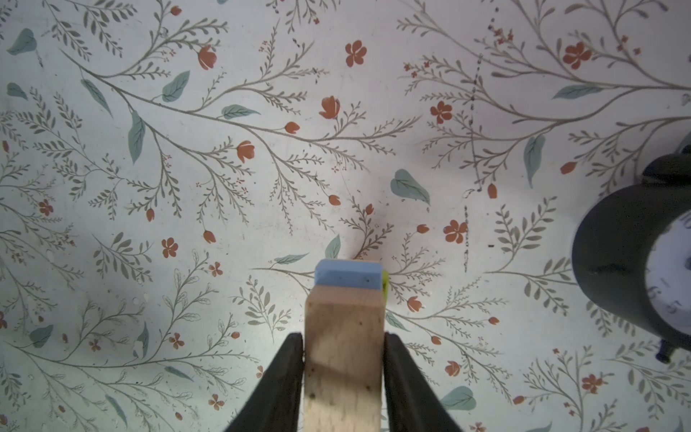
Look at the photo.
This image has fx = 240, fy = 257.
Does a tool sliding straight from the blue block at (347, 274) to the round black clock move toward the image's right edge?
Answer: yes
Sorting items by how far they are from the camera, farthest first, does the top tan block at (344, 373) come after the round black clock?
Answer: yes
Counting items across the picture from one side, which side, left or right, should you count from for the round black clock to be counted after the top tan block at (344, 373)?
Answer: left
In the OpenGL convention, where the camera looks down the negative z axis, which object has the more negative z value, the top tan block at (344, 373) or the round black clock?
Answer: the round black clock
